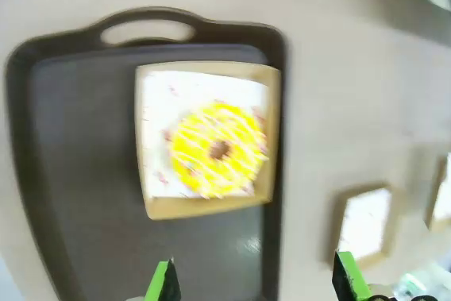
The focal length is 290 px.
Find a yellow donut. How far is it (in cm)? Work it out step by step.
Location: (217, 143)
Opposite edges: (176, 172), (260, 128)
Size in pixels = √((260 - 176)² + (172 - 128)²) = 95 px
Actual size ≈ 9.3 cm
Depth = focal length × actual size / size in pixels = 290 × 9.3 / 95 = 28.4 cm
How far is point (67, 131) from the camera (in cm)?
24.4
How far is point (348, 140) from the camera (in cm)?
38.4
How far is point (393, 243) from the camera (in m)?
0.512
